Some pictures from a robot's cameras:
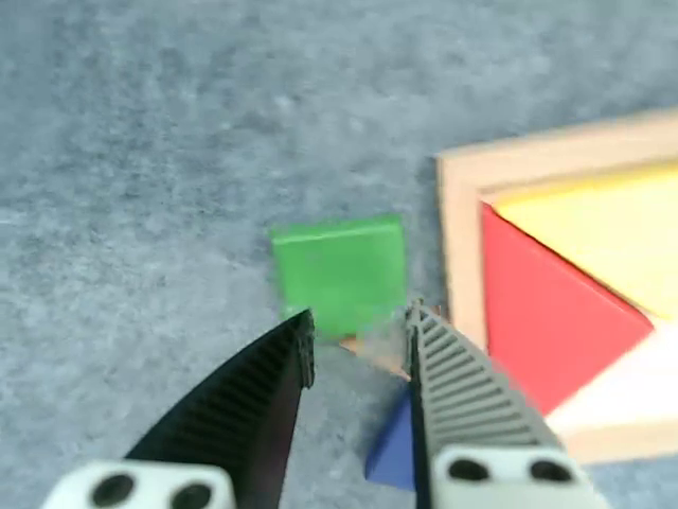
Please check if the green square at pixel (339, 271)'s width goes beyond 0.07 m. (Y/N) N
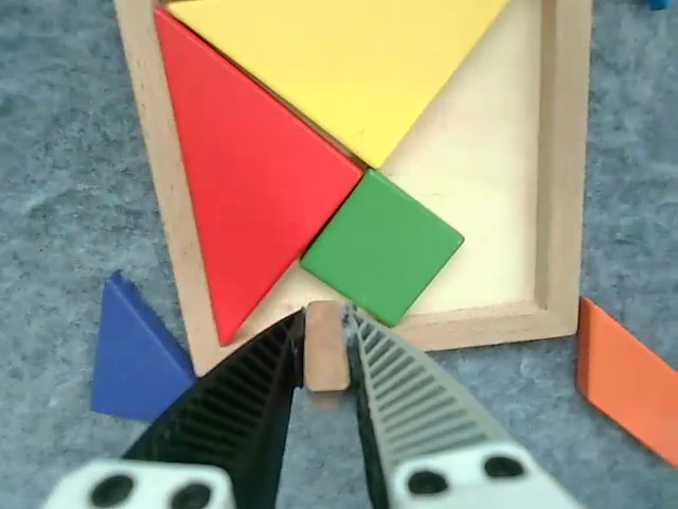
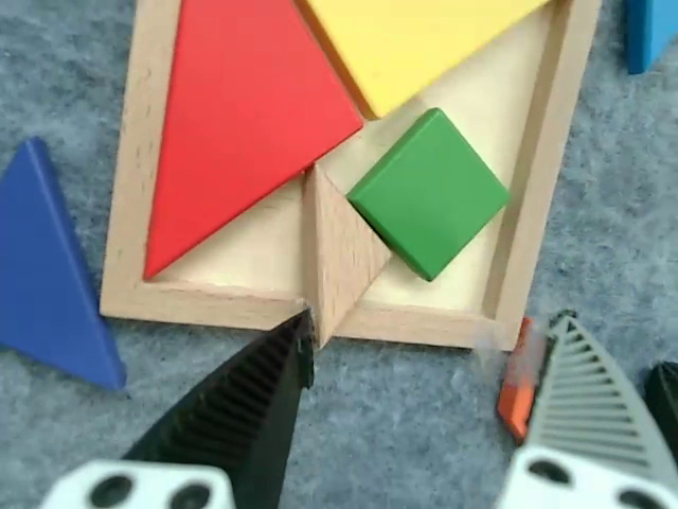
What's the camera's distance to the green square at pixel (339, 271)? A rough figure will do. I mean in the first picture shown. 0.13 m
